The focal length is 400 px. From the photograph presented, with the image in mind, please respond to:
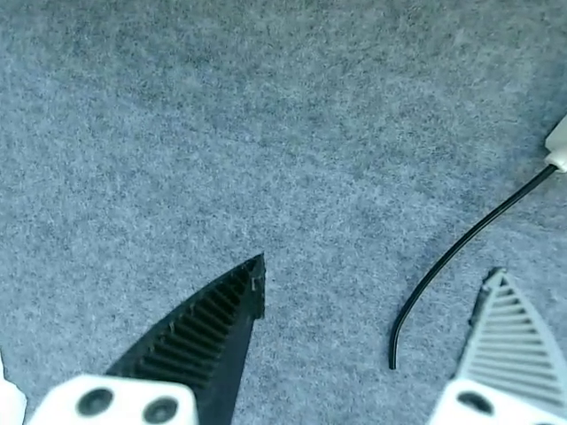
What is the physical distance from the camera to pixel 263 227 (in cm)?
22.9

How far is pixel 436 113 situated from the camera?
0.205 m

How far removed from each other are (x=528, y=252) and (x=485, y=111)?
73mm

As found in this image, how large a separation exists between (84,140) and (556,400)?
0.871 ft

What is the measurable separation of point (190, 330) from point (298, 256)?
0.131 m

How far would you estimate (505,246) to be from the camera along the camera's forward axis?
0.199m

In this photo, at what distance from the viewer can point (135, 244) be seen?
0.249m

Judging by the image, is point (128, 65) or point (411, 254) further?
point (128, 65)

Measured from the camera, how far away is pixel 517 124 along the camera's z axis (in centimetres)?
19.6

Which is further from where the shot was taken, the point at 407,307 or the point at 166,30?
the point at 166,30

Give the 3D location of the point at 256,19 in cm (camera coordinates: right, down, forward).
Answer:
(-1.5, -10.9, 22.6)

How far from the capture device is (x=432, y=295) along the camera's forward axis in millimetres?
208

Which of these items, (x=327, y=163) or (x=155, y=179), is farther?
(x=155, y=179)

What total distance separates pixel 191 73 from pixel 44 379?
22.2 cm

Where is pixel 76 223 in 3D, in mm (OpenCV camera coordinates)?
(-133, 7, 259)

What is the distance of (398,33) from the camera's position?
8.19 inches

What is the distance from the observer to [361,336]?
0.217m

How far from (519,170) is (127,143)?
219 mm

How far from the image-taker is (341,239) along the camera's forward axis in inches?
8.60

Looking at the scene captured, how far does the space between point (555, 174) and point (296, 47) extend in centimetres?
14.6

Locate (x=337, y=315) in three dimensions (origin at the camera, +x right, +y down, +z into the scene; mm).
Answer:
(30, 57, 220)
